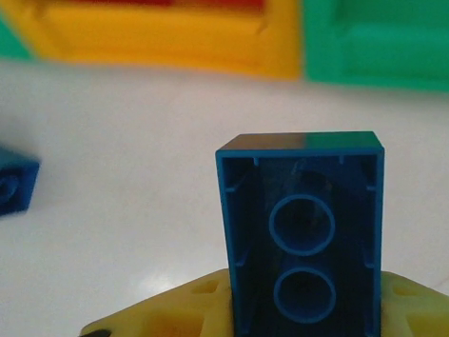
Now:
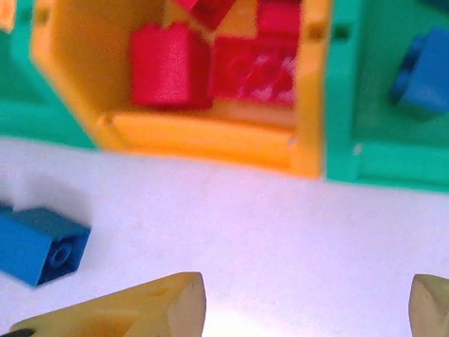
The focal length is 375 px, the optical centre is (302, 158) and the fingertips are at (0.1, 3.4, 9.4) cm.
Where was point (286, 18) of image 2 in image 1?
out of view
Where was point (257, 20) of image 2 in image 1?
out of view
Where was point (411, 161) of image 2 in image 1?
[408, 48]
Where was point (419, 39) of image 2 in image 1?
out of view
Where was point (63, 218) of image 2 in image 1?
[4, 150]
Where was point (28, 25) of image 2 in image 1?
out of view
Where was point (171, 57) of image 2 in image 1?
out of view
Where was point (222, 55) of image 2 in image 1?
out of view
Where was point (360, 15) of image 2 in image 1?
out of view
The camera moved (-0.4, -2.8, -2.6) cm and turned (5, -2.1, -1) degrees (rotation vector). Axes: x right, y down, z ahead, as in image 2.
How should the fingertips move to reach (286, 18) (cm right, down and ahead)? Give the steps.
Match in image 1: out of view, so can't triangulate
Estimated depth ≈ 18.8 cm
Right of the camera = (x - centre x) × depth / focal length = (286 - 302) × 18.8 / 375 = -0.8 cm
Down from the camera = (y - centre y) × depth / focal length = (18 - 158) × 18.8 / 375 = -7.0 cm
Offset = (right, down, depth) - fingertips = (-0.8, -7.0, 18.8) - (0.1, 3.4, 9.4) = (-0.9, -10.4, 9.4) cm
Would the fingertips close on that exact spot? no
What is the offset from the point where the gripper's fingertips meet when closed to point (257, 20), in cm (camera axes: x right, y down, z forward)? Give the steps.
Match in image 1: out of view, so can't triangulate
Estimated depth ≈ 19.2 cm
Right of the camera = (x - centre x) × depth / focal length = (257 - 302) × 19.2 / 375 = -2.3 cm
Down from the camera = (y - centre y) × depth / focal length = (20 - 158) × 19.2 / 375 = -7.1 cm
Offset = (right, down, depth) - fingertips = (-2.3, -7.1, 19.2) - (0.1, 3.4, 9.4) = (-2.4, -10.5, 9.8) cm
Would the fingertips close on that exact spot? no
